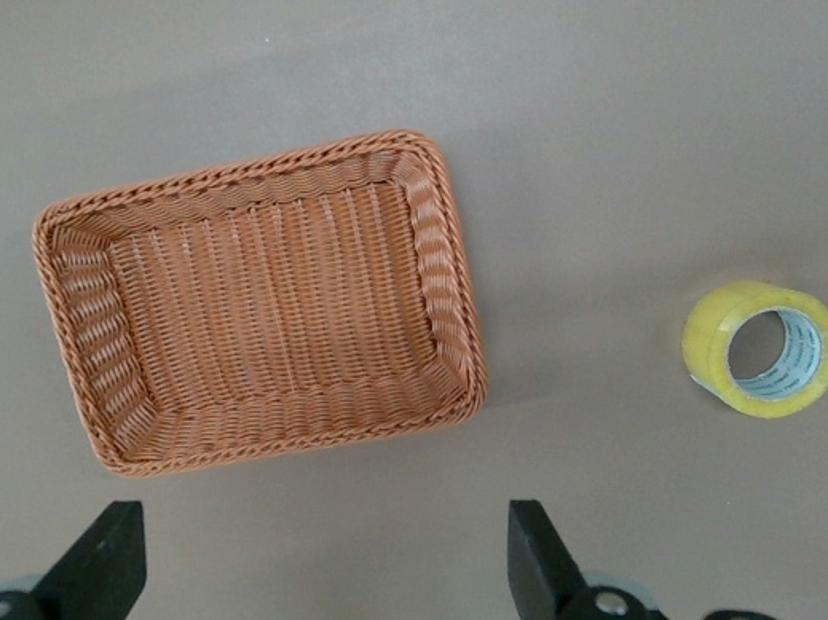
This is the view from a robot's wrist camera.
The TCP must translate sideways to align with the brown basket at x=275, y=305, by 2.9 in left.
In the pointing direction, the distance still to close between the jaws and the brown basket at x=275, y=305 is 15.9 in.
In the eye-in-hand camera, the up/down gap between the gripper's aim and the brown basket at x=275, y=305 is 0.2 in up.
